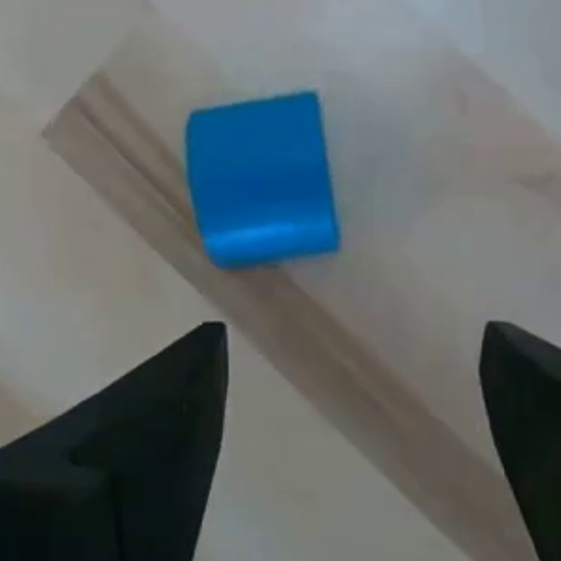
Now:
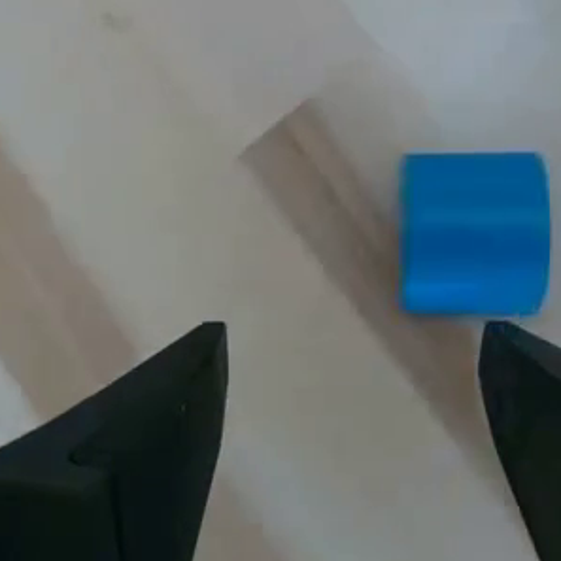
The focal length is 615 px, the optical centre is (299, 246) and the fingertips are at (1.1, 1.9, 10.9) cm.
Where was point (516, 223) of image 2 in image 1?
[295, 164]
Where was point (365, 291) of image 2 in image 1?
[188, 254]
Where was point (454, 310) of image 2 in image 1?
[259, 257]
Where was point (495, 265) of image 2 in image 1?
[283, 200]
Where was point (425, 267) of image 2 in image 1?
[220, 219]
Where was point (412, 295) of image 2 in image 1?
[215, 249]
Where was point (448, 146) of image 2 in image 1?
[235, 98]
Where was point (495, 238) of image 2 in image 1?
[279, 181]
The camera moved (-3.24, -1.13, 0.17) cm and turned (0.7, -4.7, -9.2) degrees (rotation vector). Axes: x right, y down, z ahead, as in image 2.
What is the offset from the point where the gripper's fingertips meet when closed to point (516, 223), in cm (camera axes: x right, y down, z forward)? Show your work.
Same point in image 1: (295, 164)
Lens distortion: small
With the camera's turn undone = (295, 164) rotated by (-0.7, 4.7, 9.2) degrees = (358, 176)
Parallax in x = 358 − 516 = -158 px
Pixels from centre = 358 − 299 = 59 px
Depth = (focal length × move right − pixels from centre × move ahead) / parallax = (615 × (-3.24) − 59 × 0.17) / (-158) = (-1992.6 − 10.03) / (-158) = -2002.63 / (-158) = 12.7 cm
Right of the camera = (x − centre x) × depth / focal length = (516 − 299) × 12.7 / 615 = 4.5 cm
Down from the camera = (y − centre y) × depth / focal length = (223 − 246) × 12.7 / 615 = -0.5 cm
From the fingertips = (right, down, depth) − fingertips = (4.5, -0.5, 12.7) − (1.1, 1.9, 10.9) = (3.4, -2.4, 1.8) cm
Would the fingertips close on that exact spot? no
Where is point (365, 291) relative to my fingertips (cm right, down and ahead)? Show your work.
Same point in image 1: (188, 254)
Lens distortion: small
With the camera's turn undone = (188, 254) rotated by (-0.7, 4.7, 9.2) degrees = (239, 248)
Parallax in x = 239 − 365 = -126 px
Pixels from centre = 239 − 299 = -60 px
Depth = (focal length × move right − pixels from centre × move ahead) / parallax = (615 × (-3.24) − (-60) × 0.17) / (-126) = (-1992.6 − (-10.2)) / (-126) = -1982.4 / (-126) = 15.7 cm
Right of the camera = (x − centre x) × depth / focal length = (365 − 299) × 15.7 / 615 = 1.7 cm
Down from the camera = (y − centre y) × depth / focal length = (291 − 246) × 15.7 / 615 = 1.1 cm
From the fingertips = (right, down, depth) − fingertips = (1.7, 1.1, 15.7) − (1.1, 1.9, 10.9) = (0.6, -0.8, 4.8) cm
Would the fingertips close on that exact spot? no
